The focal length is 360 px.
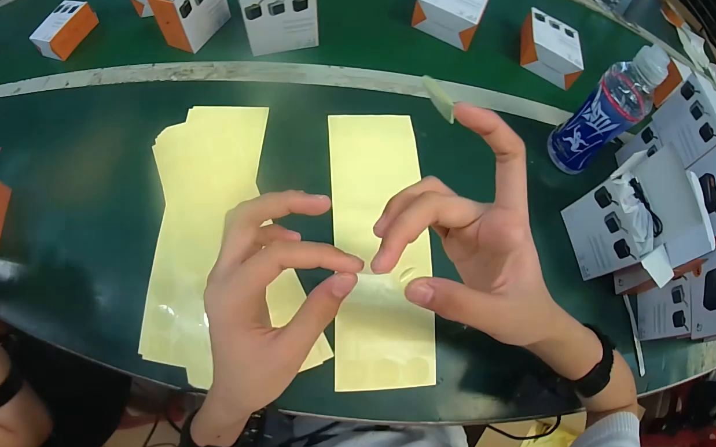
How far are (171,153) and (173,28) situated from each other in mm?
199

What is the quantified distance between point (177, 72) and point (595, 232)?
0.596 m

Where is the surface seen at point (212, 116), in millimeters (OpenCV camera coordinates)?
(-184, -138, 413)

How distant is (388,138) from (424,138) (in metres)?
0.047

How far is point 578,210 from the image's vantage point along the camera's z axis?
1.256ft

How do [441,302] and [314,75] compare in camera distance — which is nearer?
[441,302]

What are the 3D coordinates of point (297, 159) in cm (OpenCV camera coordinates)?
(-7.0, -7.6, 40.9)

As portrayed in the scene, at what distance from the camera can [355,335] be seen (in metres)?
0.348

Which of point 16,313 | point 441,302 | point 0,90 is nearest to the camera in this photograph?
point 441,302

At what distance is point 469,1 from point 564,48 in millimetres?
175

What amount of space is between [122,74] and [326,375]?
514 mm

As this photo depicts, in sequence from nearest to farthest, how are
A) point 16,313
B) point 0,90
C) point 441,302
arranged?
point 441,302 → point 16,313 → point 0,90

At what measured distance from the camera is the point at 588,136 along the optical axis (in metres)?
0.369

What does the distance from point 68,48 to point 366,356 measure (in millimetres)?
710

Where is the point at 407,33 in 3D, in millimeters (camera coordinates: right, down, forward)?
(93, -316, 531)

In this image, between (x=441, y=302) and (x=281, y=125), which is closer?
(x=441, y=302)

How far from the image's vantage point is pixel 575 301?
39.6 centimetres

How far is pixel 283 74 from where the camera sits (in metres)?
0.445

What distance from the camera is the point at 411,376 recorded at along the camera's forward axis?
1.118 feet

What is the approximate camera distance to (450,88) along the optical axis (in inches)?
17.90

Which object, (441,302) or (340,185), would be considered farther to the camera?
(340,185)

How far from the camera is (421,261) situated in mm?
378

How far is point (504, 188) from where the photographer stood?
185 mm
